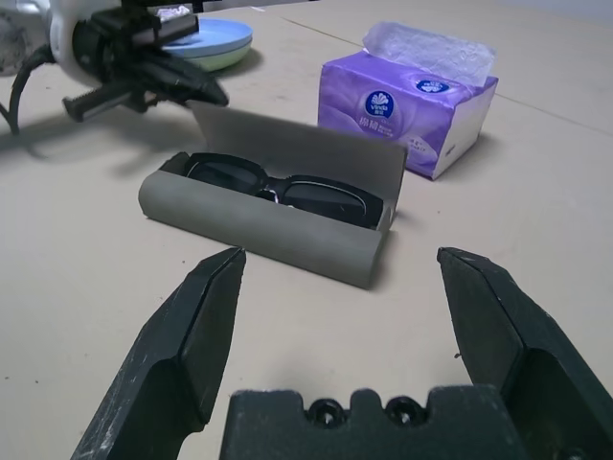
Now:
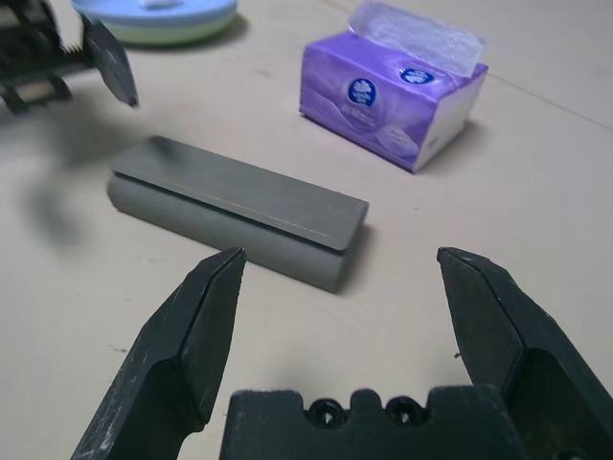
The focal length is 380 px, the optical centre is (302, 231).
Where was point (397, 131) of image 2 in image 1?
[415, 139]
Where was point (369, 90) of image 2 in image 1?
[386, 102]
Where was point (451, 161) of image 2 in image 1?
[469, 169]
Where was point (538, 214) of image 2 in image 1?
[561, 214]
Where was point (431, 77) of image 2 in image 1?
[446, 86]
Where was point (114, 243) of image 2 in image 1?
[146, 249]
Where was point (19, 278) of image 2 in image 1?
[55, 281]
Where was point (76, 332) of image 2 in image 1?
[112, 330]
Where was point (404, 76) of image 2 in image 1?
[420, 86]
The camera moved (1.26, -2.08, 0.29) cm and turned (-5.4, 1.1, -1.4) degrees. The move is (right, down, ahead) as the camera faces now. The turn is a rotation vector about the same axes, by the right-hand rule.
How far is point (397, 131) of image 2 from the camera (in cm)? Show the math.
Match in image 1: (415, 139)
Lens distortion: small
Without the rotation = (415, 139) rotated by (5.4, -1.1, 1.4) degrees = (413, 104)
Disparity in y = 104 - 131 = -27 px
Pixels from centre = 104 - 231 = -127 px
Depth = (focal length · move down - pixels from centre · move ahead) / disparity = (380 · (-2.08) - (-127) · 0.29) / (-27) = (-790.4 - (-36.83)) / (-27) = -753.57 / (-27) = 27.9 cm
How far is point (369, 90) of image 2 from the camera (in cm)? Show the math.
Match in image 1: (386, 102)
Lens distortion: small
Without the rotation = (386, 102) rotated by (5.4, -1.1, 1.4) degrees = (385, 63)
Disparity in y = 63 - 90 = -27 px
Pixels from centre = 63 - 231 = -168 px
Depth = (focal length · move down - pixels from centre · move ahead) / disparity = (380 · (-2.08) - (-168) · 0.29) / (-27) = (-790.4 - (-48.72)) / (-27) = -741.68 / (-27) = 27.5 cm
